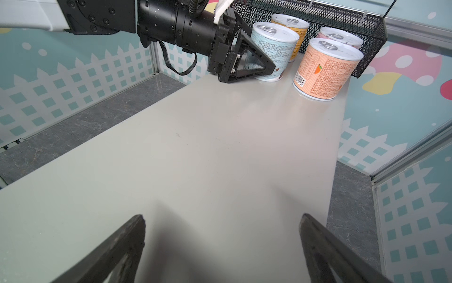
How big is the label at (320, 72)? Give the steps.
Actual span ≈ 6.9 cm
Opposite edges: (300, 64), (344, 82)
Span in the image = √((344 − 300)² + (82 − 64)²) = 48 px
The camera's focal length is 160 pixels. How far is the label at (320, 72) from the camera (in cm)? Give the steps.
Depth = focal length × actual span / span in the image = 160 × 6.9 / 48 = 23.0 cm
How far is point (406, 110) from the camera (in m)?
0.491
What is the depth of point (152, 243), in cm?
10.5
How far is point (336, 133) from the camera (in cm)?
20.6
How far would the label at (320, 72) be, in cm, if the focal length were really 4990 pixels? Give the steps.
Depth = focal length × actual span / span in the image = 4990 × 6.9 / 48 = 717.3 cm
